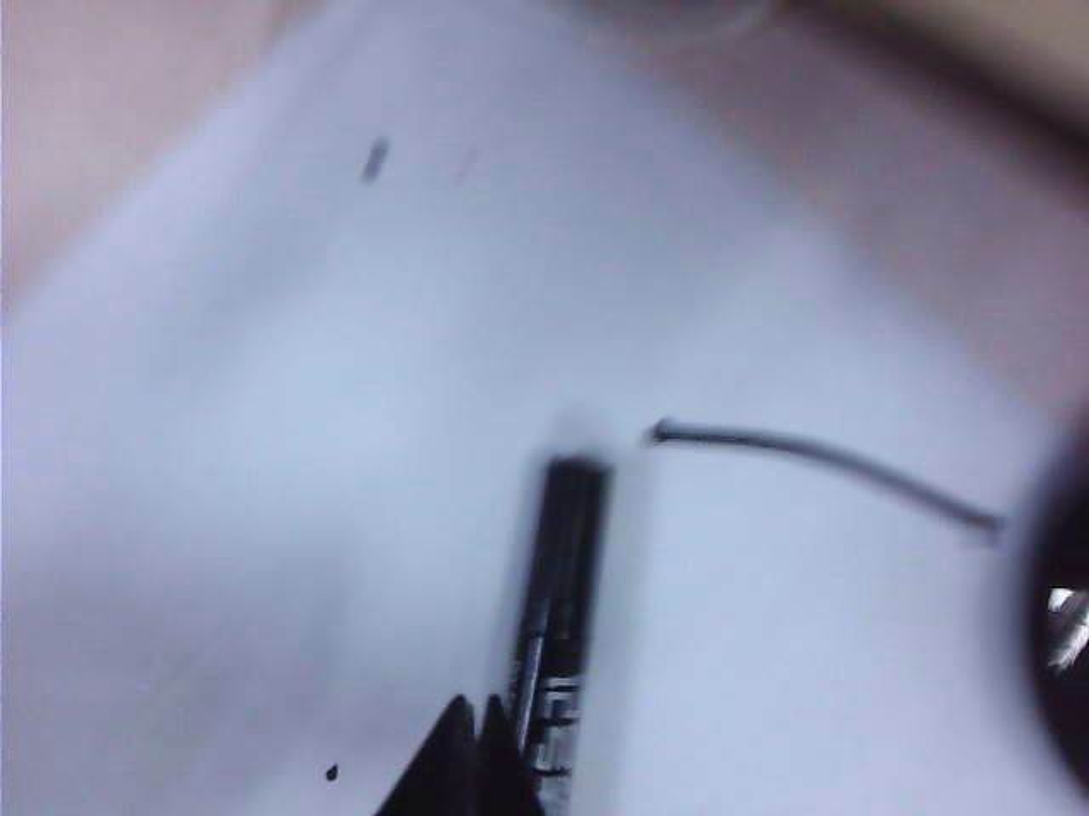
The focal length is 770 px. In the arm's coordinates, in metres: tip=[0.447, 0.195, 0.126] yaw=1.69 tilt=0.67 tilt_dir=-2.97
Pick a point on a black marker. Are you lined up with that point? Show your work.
Black marker: at (553, 633)
Spot straight below the gripper: (530, 613)
Offset right in the picture ≈ 0.005 m
Offset up in the picture ≈ -0.004 m
Picture right, in the arm's axes = (cos(yaw), sin(yaw)) = (cos(1.69), sin(1.69)) = (-0.119, 0.993)
Picture up, in the arm's axes = (-sin(yaw), cos(yaw)) = (-0.993, -0.119)
Move = offset right · picture right + offset up · picture up = 0.005 · (-0.119, 0.993) + (-0.004) · (-0.993, -0.119) = (0.003, 0.005) m
Goal = tip + move = (0.447, 0.195) + (0.003, 0.005) = (0.450, 0.200) m
Distance to move = √(0.003² + 0.005²) = 0.006 m
Lined up (within 0.02 m)? 0.006 < 0.02, so yes
